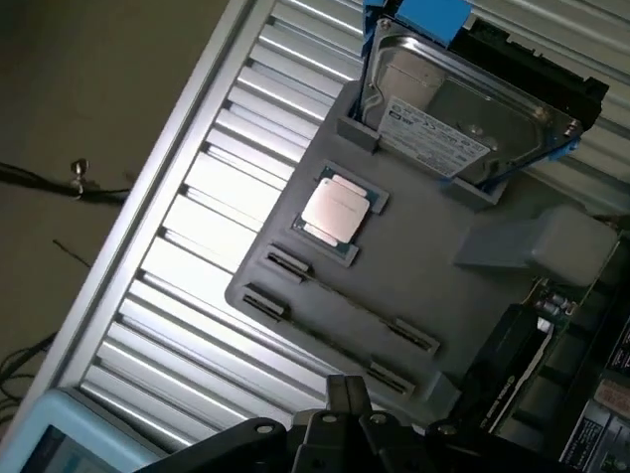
Query: So how far is the spot at pixel (479, 238) from the spot at pixel (68, 232), in cm? Roughly is fine. Write numbers in words.
Result: One hundred thirty-eight centimetres
Query: please estimate depth for the spot at pixel (165, 385)
(Unit: cm) Roughly is fine. Write numbers in words.
Result: Thirty-two centimetres
Query: What's the camera's distance to the spot at pixel (479, 238), in cm? Roughly is fine. Write numbers in words.
Result: Twenty-seven centimetres
Query: Report the depth value at the spot at pixel (497, 229). (Unit: cm) Roughly is fine. Write numbers in words.
Result: Twenty-five centimetres
Query: What is the depth value of the spot at pixel (68, 232), in cm? Roughly is fine. Write numbers in words.
Result: One hundred twenty-nine centimetres
Query: I need the actual distance from the spot at pixel (463, 203) to the spot at pixel (160, 219), not the on-screen one. (Unit: cm) Roughly is fine. Write numbers in words.
Result: Twenty-four centimetres
Query: What's the as-the-crow-flies distance from the spot at pixel (33, 287) to the spot at pixel (497, 229), in cm? Roughly is fine. Write numbers in words.
Result: One hundred forty-nine centimetres
Query: Camera distance of the spot at pixel (33, 287), in cm? Roughly is fine. Write numbers in words.
Result: One hundred twenty-nine centimetres
